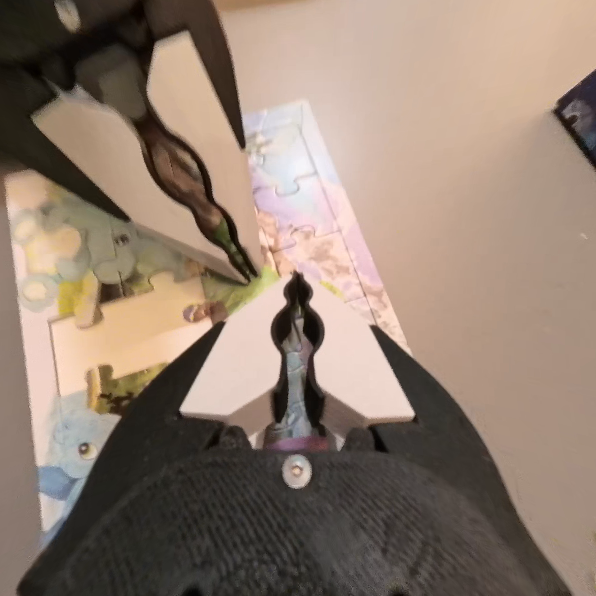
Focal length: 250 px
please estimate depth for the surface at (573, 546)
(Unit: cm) Depth: 12.6 centimetres.
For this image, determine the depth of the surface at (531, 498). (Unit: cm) Estimated at 13.1 centimetres.
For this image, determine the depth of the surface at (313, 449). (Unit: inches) Around 5.4 inches.
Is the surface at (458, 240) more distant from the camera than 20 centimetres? no
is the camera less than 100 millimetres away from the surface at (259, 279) no
